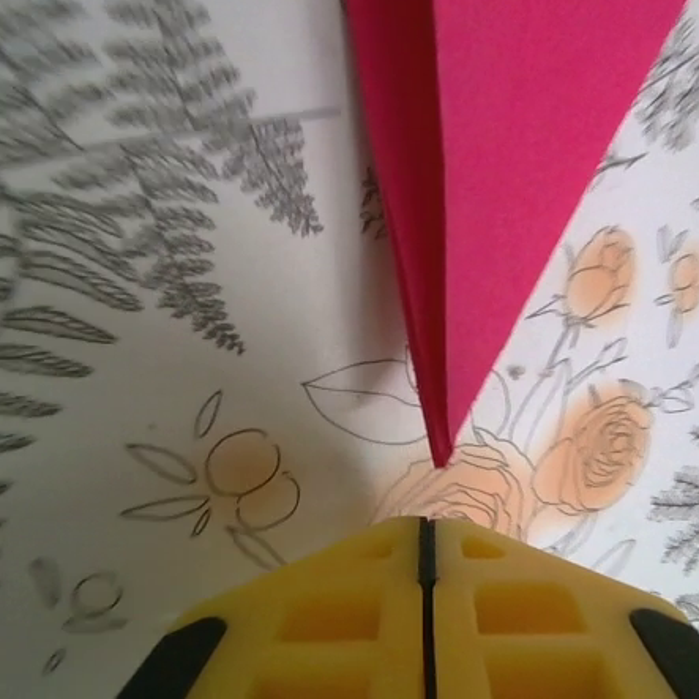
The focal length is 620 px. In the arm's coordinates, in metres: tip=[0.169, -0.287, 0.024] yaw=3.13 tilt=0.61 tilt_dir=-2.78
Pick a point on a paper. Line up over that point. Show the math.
Paper: pixel (530, 40)
Where the gripper would land: (389, 512)
Error right in the picture ≈ 0.022 m
Error up in the picture ≈ 0.075 m
Picture right, in the arm's axes = (cos(yaw), sin(yaw)) = (cos(3.13), sin(3.13)) = (-1.000, 0.012)
Picture up, in the arm's axes = (-sin(yaw), cos(yaw)) = (-0.012, -1.000)
Move = error right · picture right + error up · picture up = 0.022 · (-1.000, 0.012) + 0.075 · (-0.012, -1.000) = (-0.023, -0.075) m
Target = tip + move = (0.169, -0.287) + (-0.023, -0.075) = (0.146, -0.362) m
Distance to move = √((-0.023)² + (-0.075)²) = 0.078 m
Lined up to begin with (within 0.02 m)? 0.078 ≥ 0.02, so no
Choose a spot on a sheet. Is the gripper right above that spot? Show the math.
Sheet: pixel (163, 390)
Where the gripper would land: (389, 512)
Error right in the picture ≈ -0.033 m
Error up in the picture ≈ 0.030 m
Picture right, in the arm's axes = (cos(yaw), sin(yaw)) = (cos(3.13), sin(3.13)) = (-1.000, 0.012)
Picture up, in the arm's axes = (-sin(yaw), cos(yaw)) = (-0.012, -1.000)
Move = error right · picture right + error up · picture up = -0.033 · (-1.000, 0.012) + 0.030 · (-0.012, -1.000) = (0.033, -0.030) m
Target = tip + move = (0.169, -0.287) + (0.033, -0.030) = (0.202, -0.317) m
Distance to move = √(0.033² + (-0.030)²) = 0.045 m
Lined up (within 0.02 m)? 0.045 ≥ 0.02, so no
